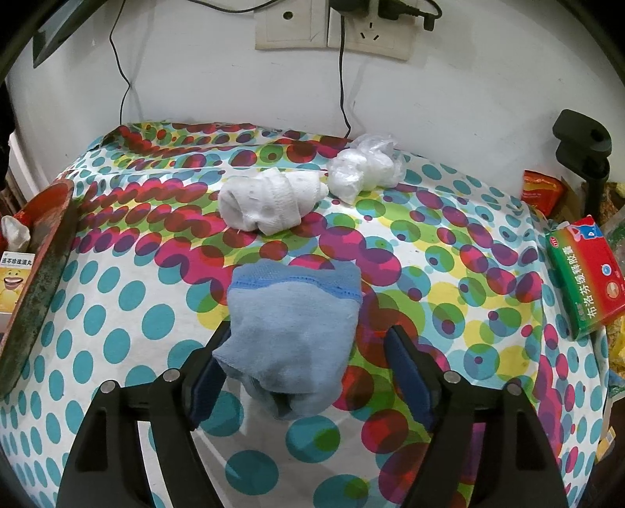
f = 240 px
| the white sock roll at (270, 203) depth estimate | 14.5 centimetres |
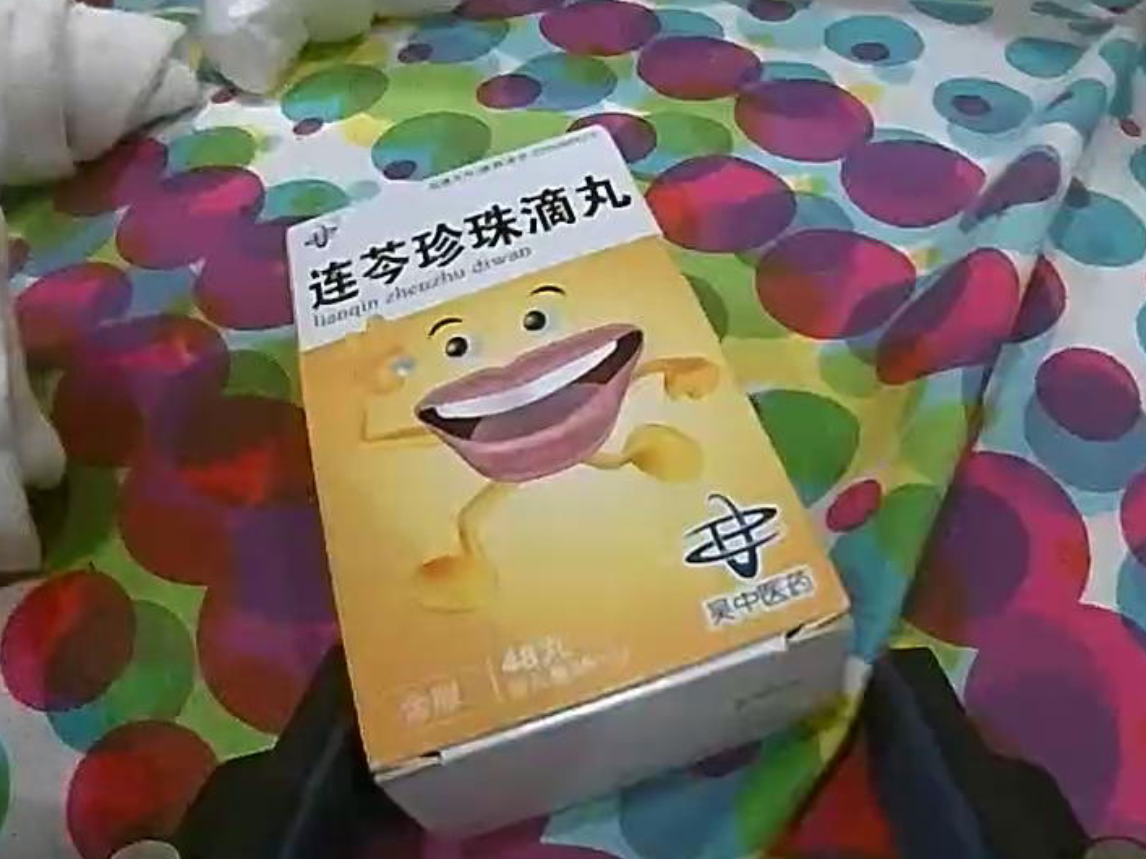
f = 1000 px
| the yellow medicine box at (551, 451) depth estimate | 11.1 centimetres |
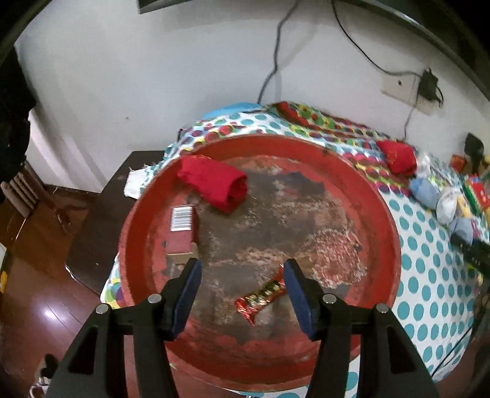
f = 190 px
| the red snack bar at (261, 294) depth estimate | 16.2 centimetres |
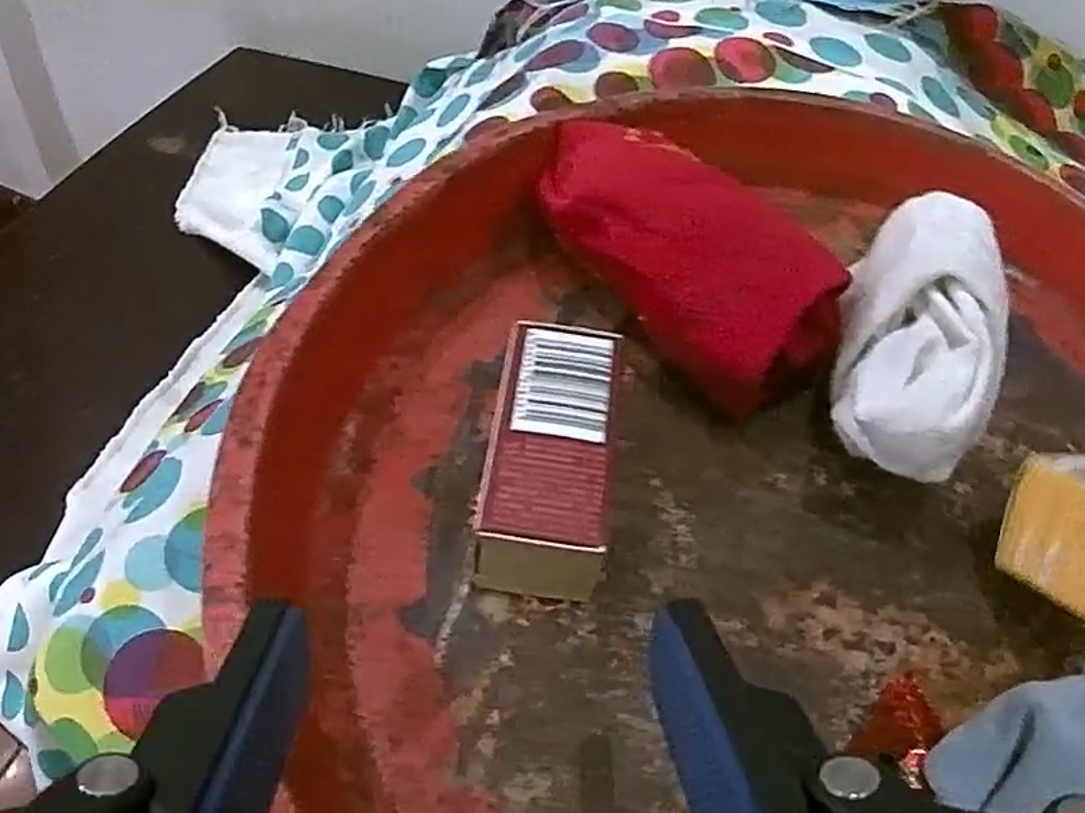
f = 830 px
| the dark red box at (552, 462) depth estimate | 18.4 centimetres |
